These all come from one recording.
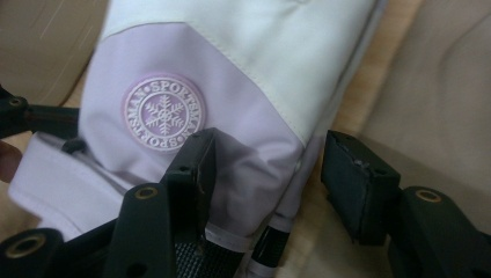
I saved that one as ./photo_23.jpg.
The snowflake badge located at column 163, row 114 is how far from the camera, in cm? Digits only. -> 10.3
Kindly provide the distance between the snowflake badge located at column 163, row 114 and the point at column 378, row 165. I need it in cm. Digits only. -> 8.0
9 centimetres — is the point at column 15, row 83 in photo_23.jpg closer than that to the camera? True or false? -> false
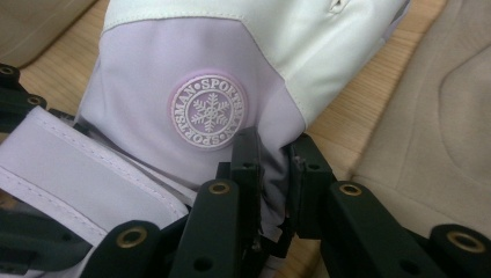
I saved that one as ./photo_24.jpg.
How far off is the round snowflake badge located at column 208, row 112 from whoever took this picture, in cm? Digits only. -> 8.9
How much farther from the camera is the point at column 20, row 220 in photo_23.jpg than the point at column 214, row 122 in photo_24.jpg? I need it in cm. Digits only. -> 11.0
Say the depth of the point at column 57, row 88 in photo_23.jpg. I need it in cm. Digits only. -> 21.1
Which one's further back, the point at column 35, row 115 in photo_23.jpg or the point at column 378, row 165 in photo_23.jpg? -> point at column 35, row 115 in photo_23.jpg
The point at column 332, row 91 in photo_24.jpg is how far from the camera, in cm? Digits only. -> 9.0
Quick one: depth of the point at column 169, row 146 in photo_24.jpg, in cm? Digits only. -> 8.9
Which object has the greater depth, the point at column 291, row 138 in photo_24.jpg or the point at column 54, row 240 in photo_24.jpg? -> point at column 291, row 138 in photo_24.jpg
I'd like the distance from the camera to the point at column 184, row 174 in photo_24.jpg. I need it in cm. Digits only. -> 9.0
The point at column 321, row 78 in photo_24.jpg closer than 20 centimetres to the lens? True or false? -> true
